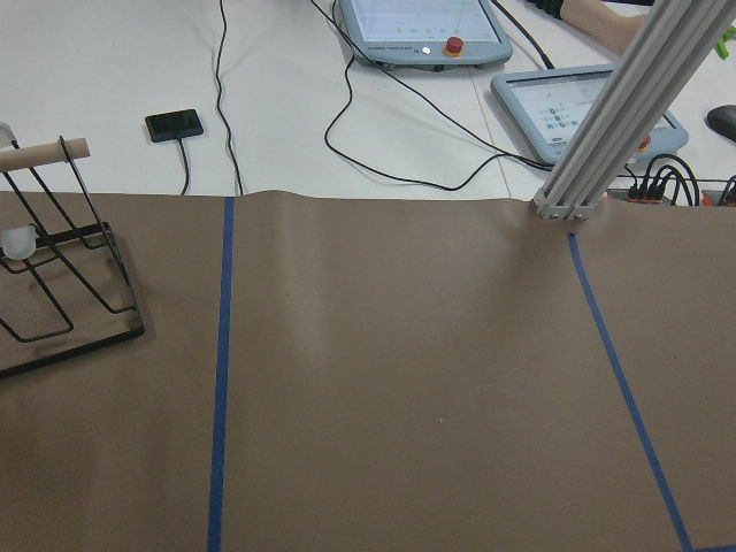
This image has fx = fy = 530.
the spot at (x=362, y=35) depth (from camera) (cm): 94
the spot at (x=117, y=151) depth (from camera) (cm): 75
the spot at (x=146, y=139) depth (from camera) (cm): 77
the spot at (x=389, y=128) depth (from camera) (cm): 86
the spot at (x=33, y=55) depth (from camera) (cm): 83
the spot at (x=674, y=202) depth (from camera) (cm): 76
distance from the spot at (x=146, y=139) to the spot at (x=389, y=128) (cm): 37
